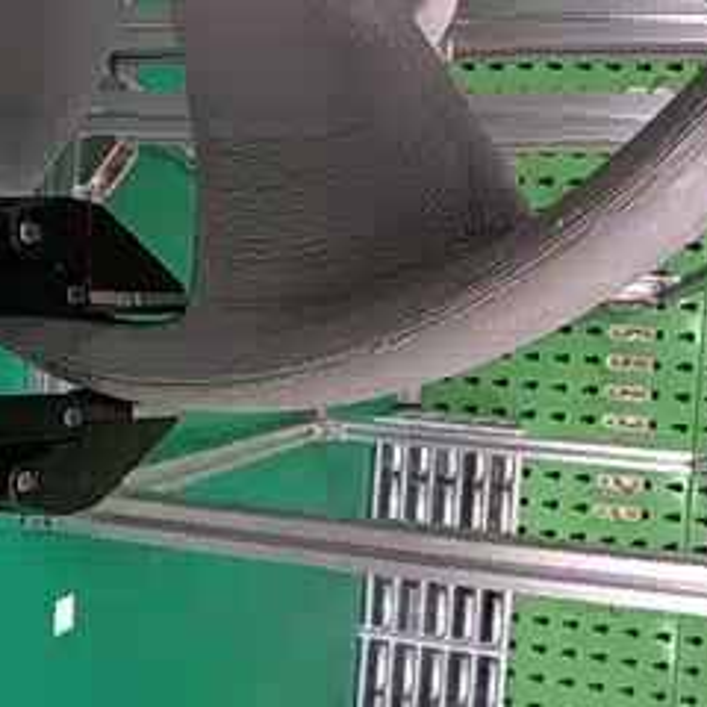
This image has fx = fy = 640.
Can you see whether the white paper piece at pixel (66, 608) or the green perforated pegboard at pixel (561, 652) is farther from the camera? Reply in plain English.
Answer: The green perforated pegboard is deeper.
